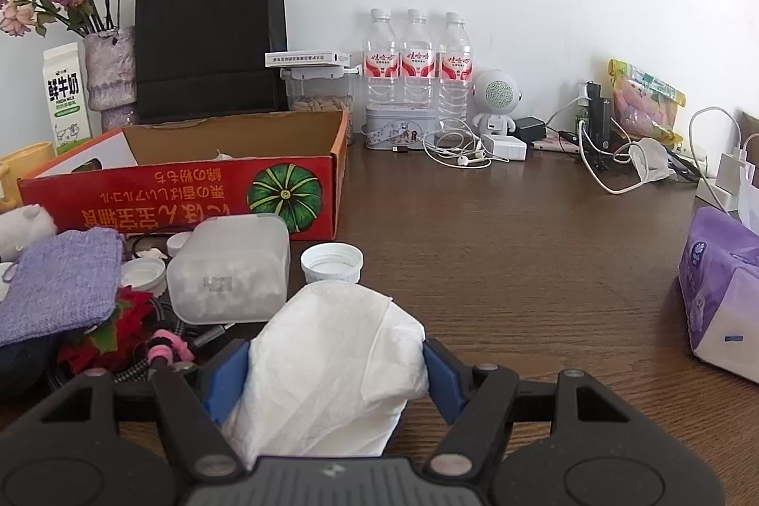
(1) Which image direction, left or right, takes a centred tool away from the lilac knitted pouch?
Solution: Right.
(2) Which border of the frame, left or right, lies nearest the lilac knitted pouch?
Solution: Left.
